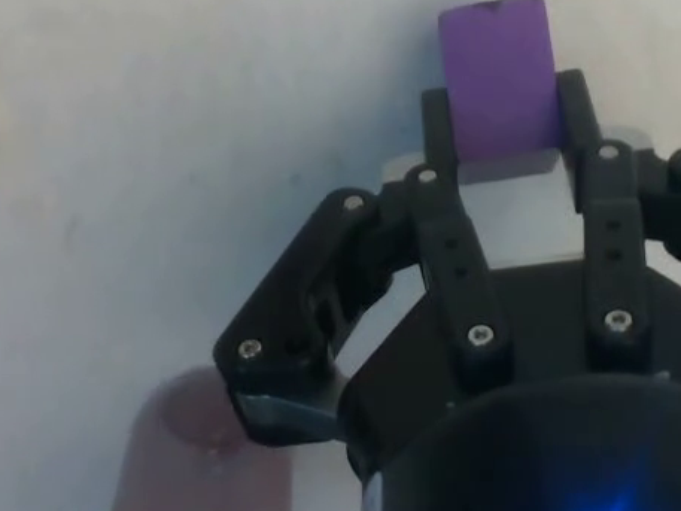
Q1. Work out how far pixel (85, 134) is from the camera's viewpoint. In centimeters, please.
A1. 30.0cm

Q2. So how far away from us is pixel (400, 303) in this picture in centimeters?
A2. 35.2cm

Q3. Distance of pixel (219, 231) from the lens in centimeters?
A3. 32.5cm

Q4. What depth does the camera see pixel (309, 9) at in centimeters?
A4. 27.5cm

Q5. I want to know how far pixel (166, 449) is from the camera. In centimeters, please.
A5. 34.6cm

